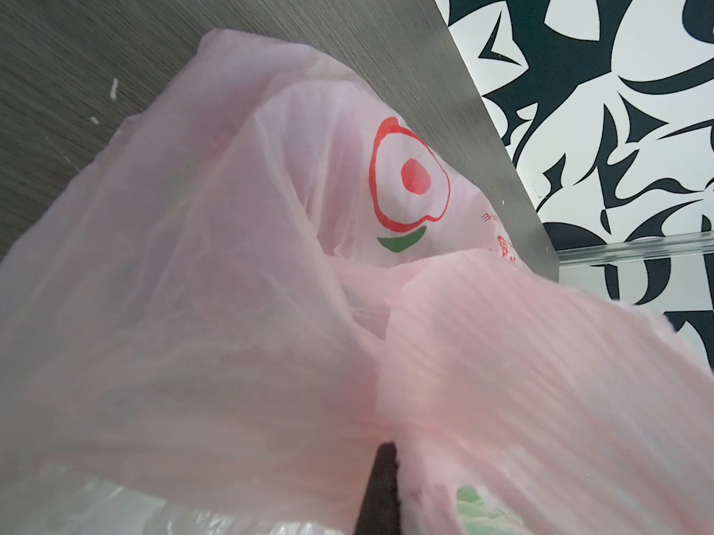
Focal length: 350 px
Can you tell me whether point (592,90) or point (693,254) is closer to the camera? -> Point (592,90).
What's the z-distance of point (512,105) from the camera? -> 60.3 centimeters.
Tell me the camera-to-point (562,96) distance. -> 56.6 centimeters.
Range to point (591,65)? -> 51.1 centimeters.
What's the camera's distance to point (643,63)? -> 48.9 centimeters.
